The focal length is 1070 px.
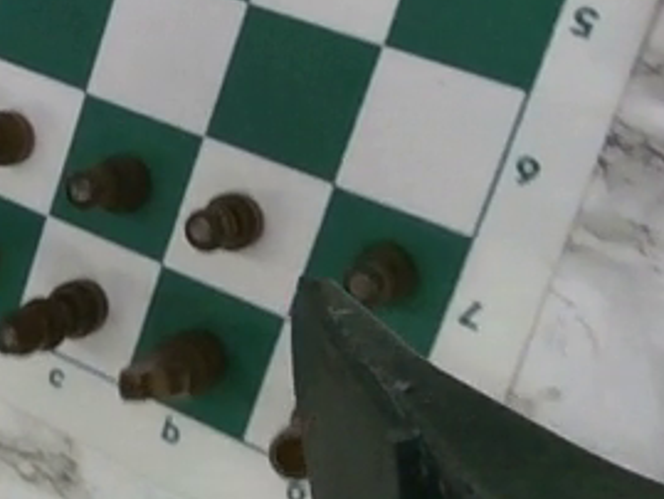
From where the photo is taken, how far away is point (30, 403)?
30.7 cm

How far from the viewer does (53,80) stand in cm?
29.1

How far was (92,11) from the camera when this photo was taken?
0.939ft

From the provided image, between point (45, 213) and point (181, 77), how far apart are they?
0.057 meters

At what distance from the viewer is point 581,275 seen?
268mm

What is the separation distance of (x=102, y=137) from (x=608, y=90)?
13.0cm

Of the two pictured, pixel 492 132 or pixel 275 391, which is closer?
pixel 492 132

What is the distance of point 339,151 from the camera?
0.905 ft

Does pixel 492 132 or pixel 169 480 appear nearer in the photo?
pixel 492 132

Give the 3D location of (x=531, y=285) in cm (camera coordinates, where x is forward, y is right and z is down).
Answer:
(27.0, 4.6, 0.8)

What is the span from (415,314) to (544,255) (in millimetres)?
34

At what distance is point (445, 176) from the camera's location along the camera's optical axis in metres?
0.271

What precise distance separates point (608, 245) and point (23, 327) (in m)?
0.143

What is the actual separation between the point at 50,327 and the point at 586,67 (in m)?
0.146

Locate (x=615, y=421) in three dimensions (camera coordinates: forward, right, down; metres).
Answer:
(0.271, 0.065, 0.040)

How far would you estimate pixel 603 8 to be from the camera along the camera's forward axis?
0.256m

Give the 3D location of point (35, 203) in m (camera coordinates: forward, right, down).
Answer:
(0.298, -0.085, -0.013)

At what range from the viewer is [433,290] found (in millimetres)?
275

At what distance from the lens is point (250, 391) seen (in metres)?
0.290

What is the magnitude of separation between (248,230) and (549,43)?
8.6 cm
